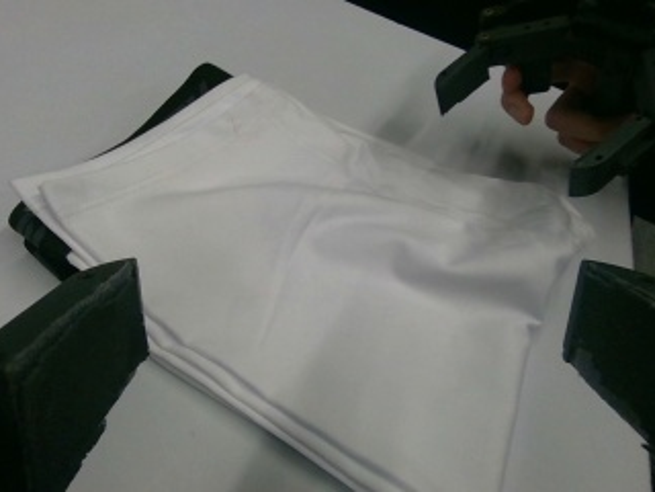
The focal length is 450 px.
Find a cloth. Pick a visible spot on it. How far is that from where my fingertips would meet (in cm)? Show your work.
Where the fingertips would meet: pixel (353, 275), depth ≈ 11.4 cm
Cloth: pixel (312, 277), depth ≈ 21.0 cm
Forward = object depth − fingertip depth = 21.0 − 11.4 = 9.6 cm
Right of the fingertips ≈ -1.1 cm
Down from the fingertips ≈ 0.7 cm
Total distance = √(forward² + right² + down²) = √(9.6² + (-1.1)² + 0.7²) = 9.7 cm
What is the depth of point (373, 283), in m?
0.226
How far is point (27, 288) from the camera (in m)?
0.181
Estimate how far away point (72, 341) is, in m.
0.067
